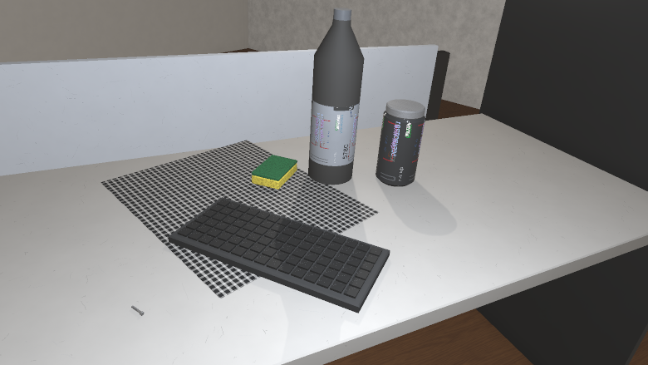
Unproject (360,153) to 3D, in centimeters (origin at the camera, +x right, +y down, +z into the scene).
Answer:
(8.2, -6.5, 98.0)

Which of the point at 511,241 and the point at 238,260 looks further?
the point at 511,241

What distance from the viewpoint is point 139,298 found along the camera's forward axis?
560 mm

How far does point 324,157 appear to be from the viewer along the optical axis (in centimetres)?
82.1

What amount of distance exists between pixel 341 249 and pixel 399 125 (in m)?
0.271

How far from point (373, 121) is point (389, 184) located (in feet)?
2.047

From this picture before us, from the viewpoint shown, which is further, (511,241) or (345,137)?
(345,137)

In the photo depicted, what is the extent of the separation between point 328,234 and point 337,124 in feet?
0.707

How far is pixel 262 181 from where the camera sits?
820mm

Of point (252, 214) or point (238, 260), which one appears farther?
point (252, 214)

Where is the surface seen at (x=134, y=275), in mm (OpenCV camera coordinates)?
(-254, 124, 595)

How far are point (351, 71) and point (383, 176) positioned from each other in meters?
0.215

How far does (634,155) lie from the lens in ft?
3.001

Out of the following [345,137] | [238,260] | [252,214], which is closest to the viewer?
[238,260]

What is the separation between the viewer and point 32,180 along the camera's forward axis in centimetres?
79.5

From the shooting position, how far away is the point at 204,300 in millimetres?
563

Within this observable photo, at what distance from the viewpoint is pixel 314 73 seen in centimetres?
77.2

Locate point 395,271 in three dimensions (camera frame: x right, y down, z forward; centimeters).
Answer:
(10.3, 12.7, 63.5)

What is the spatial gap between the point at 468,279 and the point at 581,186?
1.448 feet

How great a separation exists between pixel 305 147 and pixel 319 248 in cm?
38.8

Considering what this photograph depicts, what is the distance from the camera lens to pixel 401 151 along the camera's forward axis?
0.813m

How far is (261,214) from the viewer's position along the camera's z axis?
0.710 metres

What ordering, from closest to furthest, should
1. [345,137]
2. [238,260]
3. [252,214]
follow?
1. [238,260]
2. [252,214]
3. [345,137]
